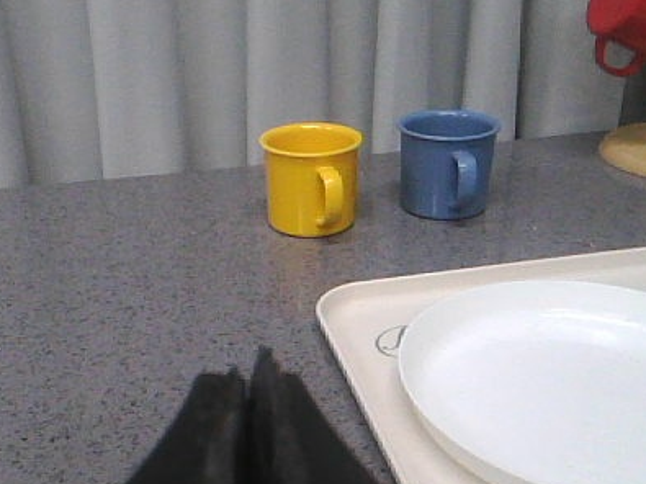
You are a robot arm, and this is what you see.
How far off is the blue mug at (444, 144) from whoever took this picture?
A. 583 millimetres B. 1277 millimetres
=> A.
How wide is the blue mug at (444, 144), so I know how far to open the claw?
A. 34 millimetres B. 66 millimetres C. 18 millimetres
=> B.
